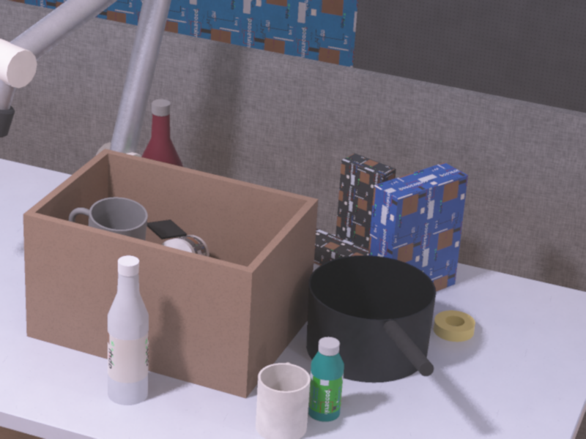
what is distance of the pot seen at (x=374, y=299) to the camera

260 centimeters

what is distance of the bottle seen at (x=127, y=338) to the camera

230 centimeters

what is distance of the tile seen at (x=166, y=229) to the camera

254 centimeters

